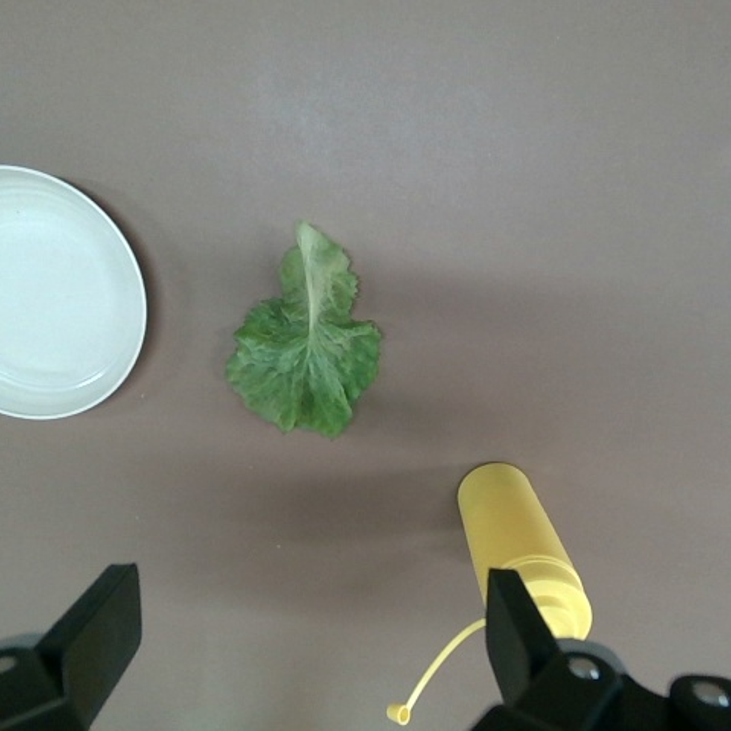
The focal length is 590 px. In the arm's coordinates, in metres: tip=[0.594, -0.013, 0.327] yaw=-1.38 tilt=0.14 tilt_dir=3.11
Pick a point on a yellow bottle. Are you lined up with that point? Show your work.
Yellow bottle: pixel (526, 549)
Going straight down, the gripper lands at: (352, 344)
Error right in the image: about 0.113 m
Error up in the image: about -0.108 m
Image right, in the arm's axes = (cos(yaw), sin(yaw)) = (cos(-1.38), sin(-1.38)) = (0.190, -0.982)
Image up, in the arm's axes = (-sin(yaw), cos(yaw)) = (0.982, 0.190)
Move = error right * image right + error up * image up = 0.113 * (0.190, -0.982) + (-0.108) * (0.982, 0.190) = (-0.085, -0.131) m
Goal = tip + move = (0.594, -0.013) + (-0.085, -0.131) = (0.509, -0.144) m
Length of the move = sqrt((-0.085)^2 + (-0.131)^2) = 0.156 m
Lined up (within 0.02 m)? 0.156 >= 0.02, so no
